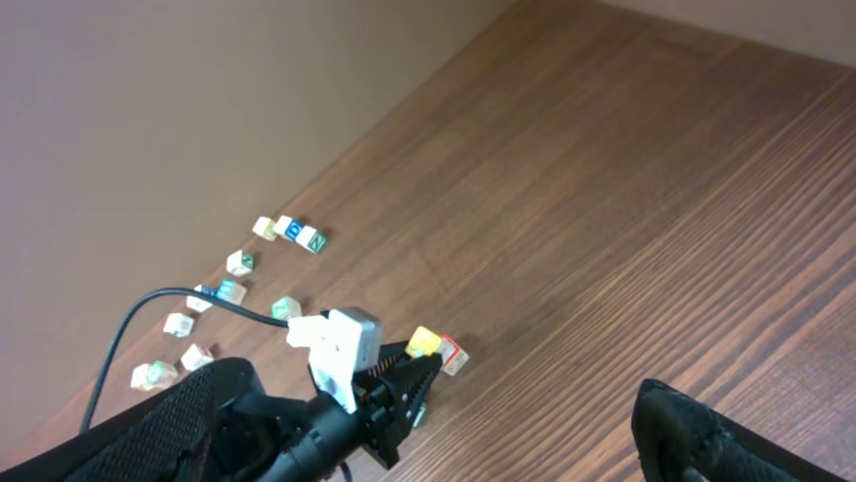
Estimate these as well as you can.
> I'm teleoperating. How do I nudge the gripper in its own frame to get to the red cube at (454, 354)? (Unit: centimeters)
It's 3.1 centimetres right, 23.9 centimetres down and 30.9 centimetres forward in the gripper's frame.
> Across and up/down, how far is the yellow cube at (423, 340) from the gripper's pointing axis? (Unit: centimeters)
You'd move 0.2 centimetres left and 19.8 centimetres down.
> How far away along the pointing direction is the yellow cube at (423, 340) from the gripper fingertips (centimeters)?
27.8 centimetres.
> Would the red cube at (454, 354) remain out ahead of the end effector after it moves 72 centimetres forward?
No
